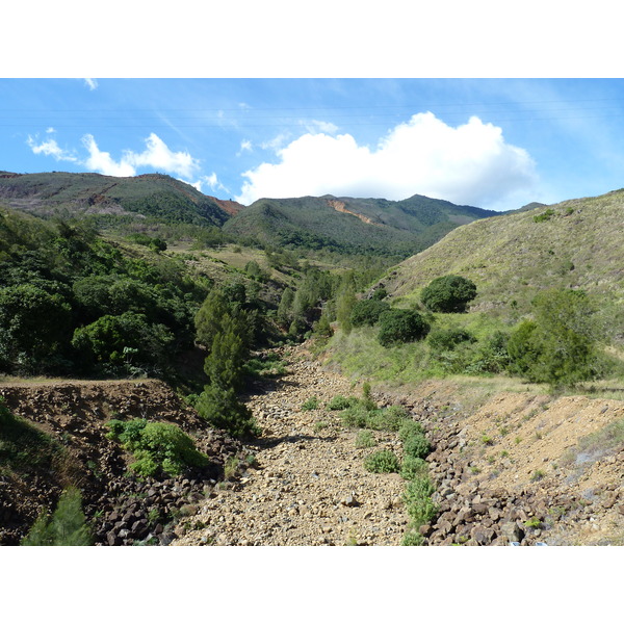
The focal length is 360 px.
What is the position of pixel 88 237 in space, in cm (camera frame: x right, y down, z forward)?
(-2894, -965, 4725)

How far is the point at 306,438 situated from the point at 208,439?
420 cm

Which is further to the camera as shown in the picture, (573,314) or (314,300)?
(314,300)

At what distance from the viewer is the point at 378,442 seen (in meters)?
15.3

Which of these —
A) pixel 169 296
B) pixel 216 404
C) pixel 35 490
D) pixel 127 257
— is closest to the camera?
pixel 35 490

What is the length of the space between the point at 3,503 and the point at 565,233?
5068 cm

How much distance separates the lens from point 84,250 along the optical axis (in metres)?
40.2

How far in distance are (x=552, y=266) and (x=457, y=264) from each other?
40.5 feet

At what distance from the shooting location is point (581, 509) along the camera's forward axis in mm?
7094

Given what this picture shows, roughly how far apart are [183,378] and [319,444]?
9.79 m

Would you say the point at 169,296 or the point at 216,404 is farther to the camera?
the point at 169,296

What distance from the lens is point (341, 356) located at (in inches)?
1176

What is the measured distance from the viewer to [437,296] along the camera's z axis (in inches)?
1275

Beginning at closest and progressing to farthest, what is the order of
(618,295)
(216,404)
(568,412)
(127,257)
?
(568,412) → (216,404) → (618,295) → (127,257)

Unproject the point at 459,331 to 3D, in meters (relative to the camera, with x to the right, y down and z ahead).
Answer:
(9.60, 1.26, 23.77)

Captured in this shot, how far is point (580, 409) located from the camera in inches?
425

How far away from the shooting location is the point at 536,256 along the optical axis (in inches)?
1510

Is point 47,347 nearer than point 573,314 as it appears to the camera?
No

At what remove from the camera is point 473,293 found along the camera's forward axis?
33.0 meters

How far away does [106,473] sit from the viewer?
10.6m

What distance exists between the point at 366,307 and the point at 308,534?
25.0 metres

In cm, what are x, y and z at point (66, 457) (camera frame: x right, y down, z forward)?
(-690, 407, 1022)

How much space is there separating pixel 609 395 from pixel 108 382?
59.4ft
